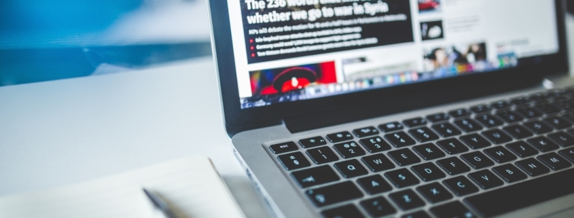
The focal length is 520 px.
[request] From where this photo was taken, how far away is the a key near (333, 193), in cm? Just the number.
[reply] 25.8
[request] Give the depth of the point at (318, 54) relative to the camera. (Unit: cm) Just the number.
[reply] 34.8
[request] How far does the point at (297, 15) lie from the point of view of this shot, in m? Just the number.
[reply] 0.342
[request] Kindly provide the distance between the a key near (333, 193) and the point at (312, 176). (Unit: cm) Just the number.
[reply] 1.8
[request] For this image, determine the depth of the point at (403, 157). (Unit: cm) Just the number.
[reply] 29.5
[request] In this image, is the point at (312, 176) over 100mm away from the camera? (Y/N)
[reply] Y.
